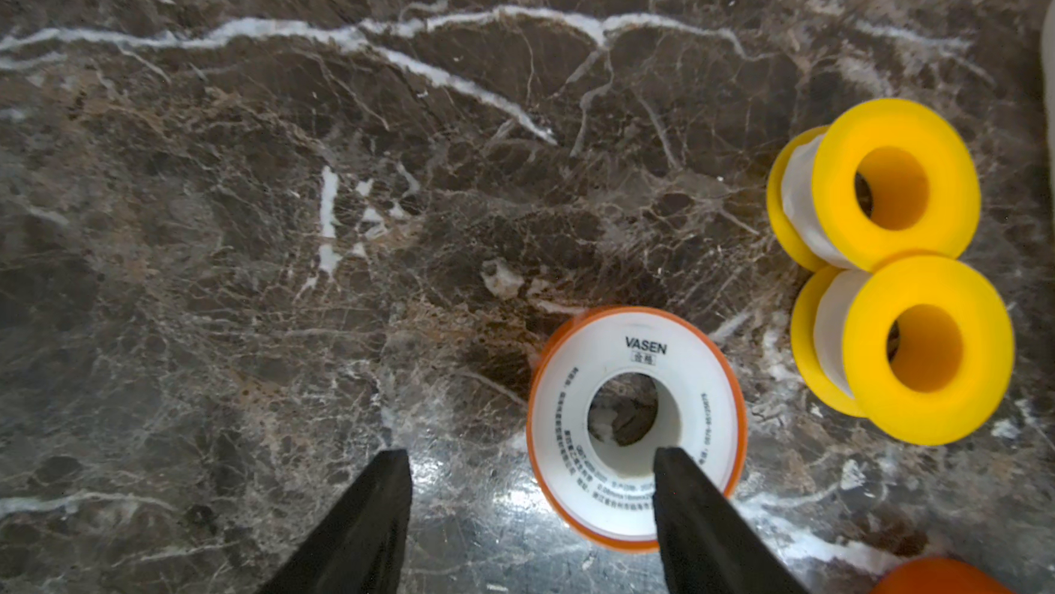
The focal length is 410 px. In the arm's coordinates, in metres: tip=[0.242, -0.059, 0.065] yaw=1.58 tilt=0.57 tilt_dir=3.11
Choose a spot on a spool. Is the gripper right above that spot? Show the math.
Spool: at (595, 478)
Spot straight below the gripper: (526, 415)
Error right in the image ≈ 0.022 m
Error up in the image ≈ -0.019 m
Image right, in the arm's axes = (cos(yaw), sin(yaw)) = (cos(1.58), sin(1.58)) = (-0.009, 1.000)
Image up, in the arm's axes = (-sin(yaw), cos(yaw)) = (-1.000, -0.009)
Move = error right × image right + error up × image up = 0.022 × (-0.009, 1.000) + (-0.019) × (-1.000, -0.009) = (0.019, 0.022) m
New position = tip + move = (0.242, -0.059) + (0.019, 0.022) = (0.261, -0.037) m
Distance to move = √(0.019² + 0.022²) = 0.029 m
Lined up (within 0.02 m)? 0.029 ≥ 0.02, so no
